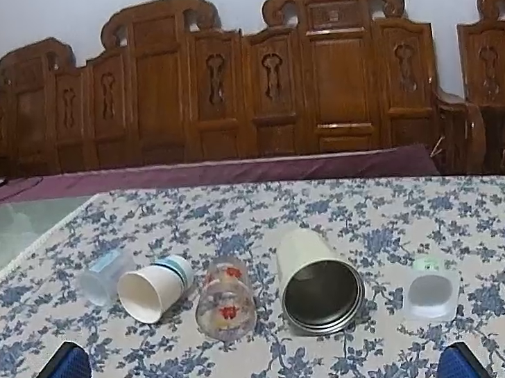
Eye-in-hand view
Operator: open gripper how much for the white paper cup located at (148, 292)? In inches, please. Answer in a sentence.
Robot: A gripper closing on the white paper cup located at (148, 292) needs an opening of about 2 inches.
